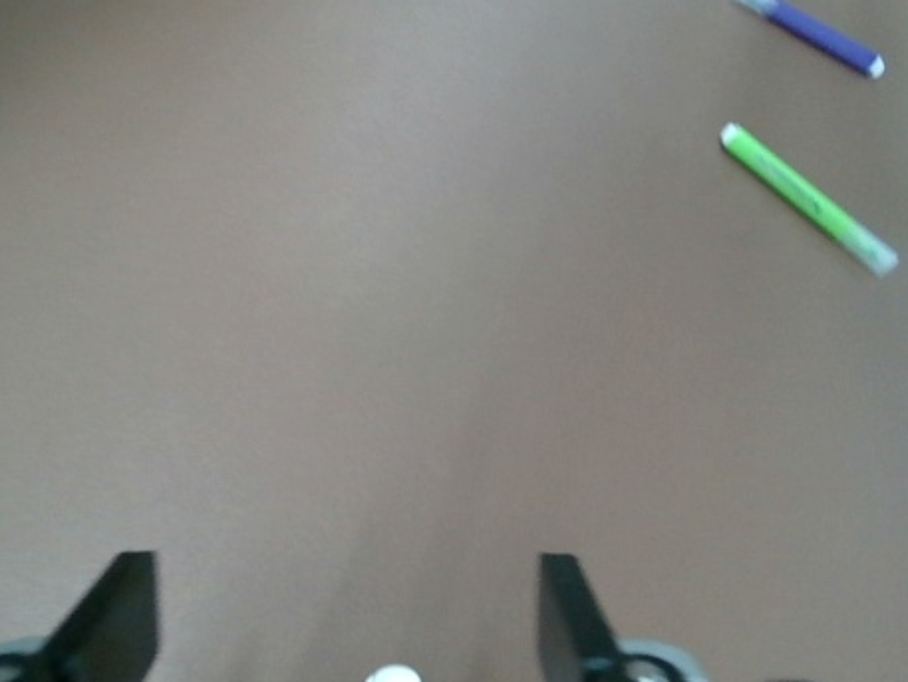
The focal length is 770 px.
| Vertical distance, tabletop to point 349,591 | 0 mm. |
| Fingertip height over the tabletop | 140 mm. |
